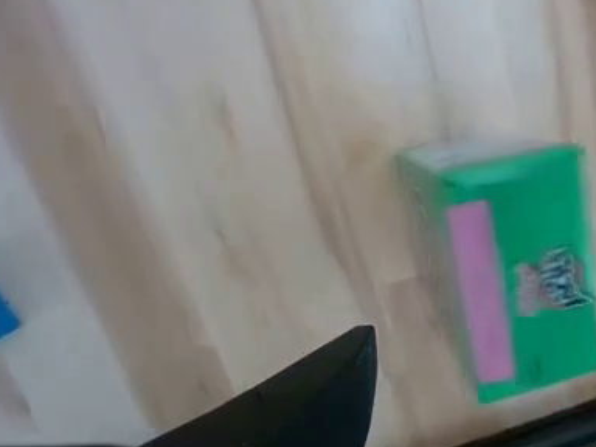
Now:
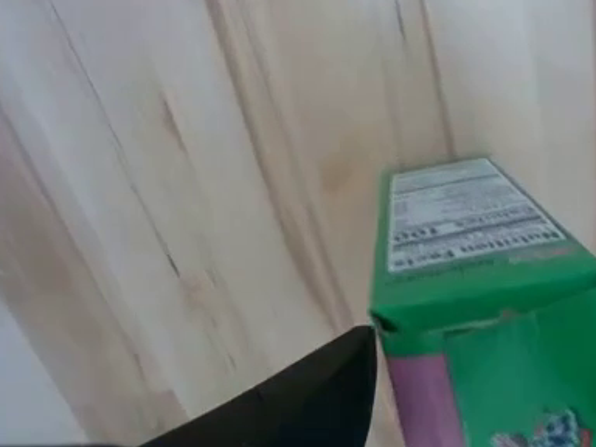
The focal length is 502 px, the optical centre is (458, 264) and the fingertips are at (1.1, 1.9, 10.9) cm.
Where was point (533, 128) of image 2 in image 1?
[509, 112]
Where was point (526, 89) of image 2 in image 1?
[503, 83]
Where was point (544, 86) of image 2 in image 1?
[515, 81]
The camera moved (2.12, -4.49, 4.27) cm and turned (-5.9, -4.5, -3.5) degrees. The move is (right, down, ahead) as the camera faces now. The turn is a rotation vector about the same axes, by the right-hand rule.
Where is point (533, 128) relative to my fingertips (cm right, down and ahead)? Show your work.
Match in image 1: (509, 112)
Lens distortion: small
Without the rotation = (509, 112) rotated by (5.9, 4.5, 3.5) degrees = (563, 56)
Parallax in y = 56 - 128 = -72 px
Pixels from centre = 56 - 264 = -208 px
Depth = (focal length * move down - pixels from centre * move ahead) / parallax = (502 * (-4.49) - (-208) * 4.27) / (-72) = (-2253.98 - (-888.16)) / (-72) = -1365.82 / (-72) = 19.0 cm
Right of the camera = (x - centre x) * depth / focal length = (533 - 458) * 19.0 / 502 = 2.8 cm
Down from the camera = (y - centre y) * depth / focal length = (128 - 264) * 19.0 / 502 = -5.1 cm
Offset = (right, down, depth) - fingertips = (2.8, -5.1, 19.0) - (1.1, 1.9, 10.9) = (1.7, -7.0, 8.1) cm
Between the fingers? no
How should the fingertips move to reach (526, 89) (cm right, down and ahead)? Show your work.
Match in image 1: (503, 83)
Lens distortion: small
Without the rotation = (503, 83) rotated by (5.9, 4.5, 3.5) degrees = (559, 24)
Parallax in y = 24 - 89 = -65 px
Pixels from centre = 24 - 264 = -240 px
Depth = (focal length * move down - pixels from centre * move ahead) / parallax = (502 * (-4.49) - (-240) * 4.27) / (-65) = (-2253.98 - (-1024.8)) / (-65) = -1229.18 / (-65) = 18.9 cm
Right of the camera = (x - centre x) * depth / focal length = (526 - 458) * 18.9 / 502 = 2.6 cm
Down from the camera = (y - centre y) * depth / focal length = (89 - 264) * 18.9 / 502 = -6.6 cm
Offset = (right, down, depth) - fingertips = (2.6, -6.6, 18.9) - (1.1, 1.9, 10.9) = (1.5, -8.5, 8.0) cm
Between the fingers? no
